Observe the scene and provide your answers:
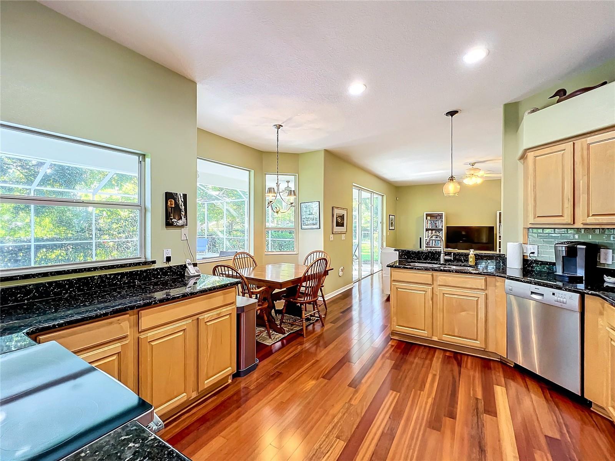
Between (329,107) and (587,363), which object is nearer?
(587,363)

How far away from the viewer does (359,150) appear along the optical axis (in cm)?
498

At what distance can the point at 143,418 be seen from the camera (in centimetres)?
71

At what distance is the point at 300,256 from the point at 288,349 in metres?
2.33

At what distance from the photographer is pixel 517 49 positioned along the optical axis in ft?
6.98

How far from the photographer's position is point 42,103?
172 cm

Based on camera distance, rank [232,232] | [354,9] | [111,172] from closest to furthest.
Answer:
[354,9] < [111,172] < [232,232]

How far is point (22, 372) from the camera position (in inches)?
33.9

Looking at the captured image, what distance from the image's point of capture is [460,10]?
1.74 metres

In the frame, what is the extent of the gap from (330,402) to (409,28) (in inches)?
111

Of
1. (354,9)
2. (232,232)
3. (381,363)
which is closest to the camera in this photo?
(354,9)

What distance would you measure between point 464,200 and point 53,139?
360 inches

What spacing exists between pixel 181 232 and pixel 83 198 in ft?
2.49

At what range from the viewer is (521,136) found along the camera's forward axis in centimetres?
282

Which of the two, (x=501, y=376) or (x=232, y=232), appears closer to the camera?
(x=501, y=376)

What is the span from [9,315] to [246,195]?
359 centimetres

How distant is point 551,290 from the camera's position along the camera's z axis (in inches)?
88.0

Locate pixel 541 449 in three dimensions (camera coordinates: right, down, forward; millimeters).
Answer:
(1431, 1342, 1653)

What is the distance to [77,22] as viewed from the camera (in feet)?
6.09

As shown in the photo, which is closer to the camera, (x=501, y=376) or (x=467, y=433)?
(x=467, y=433)

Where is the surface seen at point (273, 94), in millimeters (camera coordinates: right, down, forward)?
(-365, -1445, 2865)

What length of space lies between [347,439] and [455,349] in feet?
5.96

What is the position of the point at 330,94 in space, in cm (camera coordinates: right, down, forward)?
(24, -144, 285)
